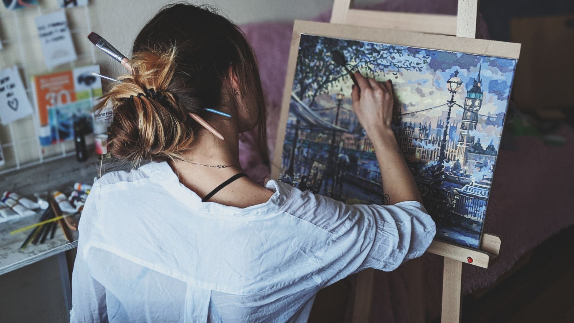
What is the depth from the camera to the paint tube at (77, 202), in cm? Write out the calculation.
Edges: (83, 193), (77, 211)
Real size across the line of sight ≈ 6.1 cm
Size in pixels = √((83 - 77)² + (211 - 193)²) = 19 px
Focal length ≈ 450 px
Depth = focal length × real size / size in pixels = 450 × 6.1 / 19 = 144.5 cm
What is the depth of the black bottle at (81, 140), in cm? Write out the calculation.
Edges: (78, 118), (81, 161)
Real size across the line of sight ≈ 16.3 cm
Size in pixels = √((81 - 78)² + (161 - 118)²) = 43 px
Depth = focal length × real size / size in pixels = 450 × 16.3 / 43 = 170.6 cm
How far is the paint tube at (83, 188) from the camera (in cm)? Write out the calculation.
Edges: (74, 184), (90, 189)
Real size across the line of sight ≈ 5.7 cm
Size in pixels = √((90 - 74)² + (189 - 184)²) = 17 px
Depth = focal length × real size / size in pixels = 450 × 5.7 / 17 = 150.9 cm
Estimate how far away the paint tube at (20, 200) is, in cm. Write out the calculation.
Edges: (2, 195), (39, 206)
Real size across the line of sight ≈ 12.1 cm
Size in pixels = √((39 - 2)² + (206 - 195)²) = 39 px
Depth = focal length × real size / size in pixels = 450 × 12.1 / 39 = 139.6 cm
